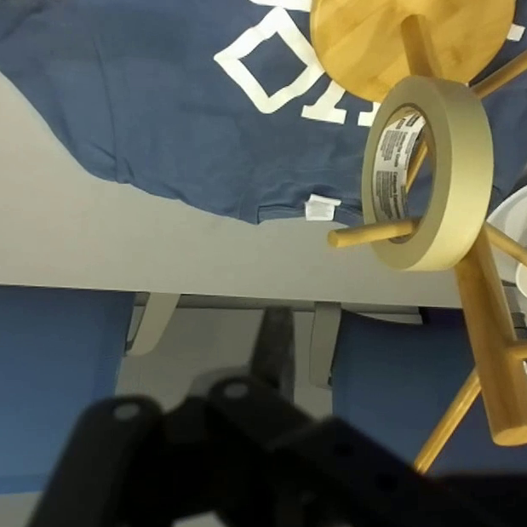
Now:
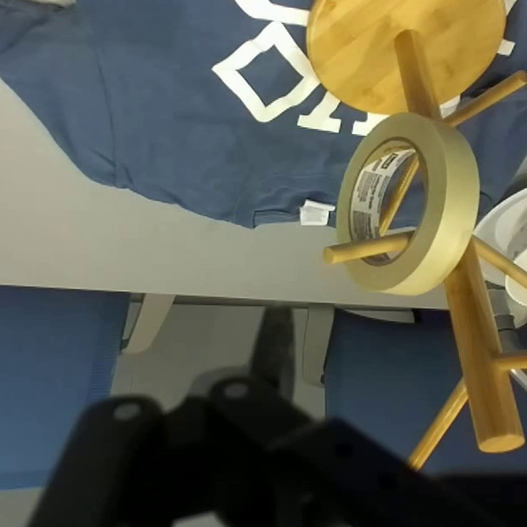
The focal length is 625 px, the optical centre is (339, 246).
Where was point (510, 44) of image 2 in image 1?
[520, 29]
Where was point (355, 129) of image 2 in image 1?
[361, 120]
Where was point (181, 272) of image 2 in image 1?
[185, 270]
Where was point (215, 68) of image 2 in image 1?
[217, 57]
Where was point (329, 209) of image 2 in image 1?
[335, 203]
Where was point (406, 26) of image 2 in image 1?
[412, 11]
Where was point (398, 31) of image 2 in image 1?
[405, 16]
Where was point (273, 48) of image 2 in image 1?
[276, 35]
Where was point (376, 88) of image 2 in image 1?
[382, 75]
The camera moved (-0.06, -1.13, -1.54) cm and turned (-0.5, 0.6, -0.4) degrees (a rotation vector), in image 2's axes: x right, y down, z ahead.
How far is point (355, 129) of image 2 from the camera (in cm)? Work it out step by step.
Match in image 1: (361, 120)
Lens distortion: small
With the camera's turn undone = (361, 120) rotated by (0.5, -0.6, 0.4) degrees = (355, 114)
Disparity in y = 114 − 129 = -15 px
Pixels from centre = 114 − 246 = -132 px
Depth = (focal length × move down − pixels from centre × move ahead) ÷ disparity = (625 × (-1.13) − (-132) × (-1.54)) ÷ (-15) = (-706.25 − 203.28) ÷ (-15) = -909.53 ÷ (-15) = 60.6 cm
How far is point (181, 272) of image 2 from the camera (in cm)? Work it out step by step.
Match in image 1: (185, 270)
Lens distortion: small
With the camera's turn undone = (185, 270) rotated by (0.5, -0.6, 0.4) degrees = (178, 263)
Disparity in y = 263 − 272 = -9 px, too small to triangulate
Depth ≈ 77.8 cm
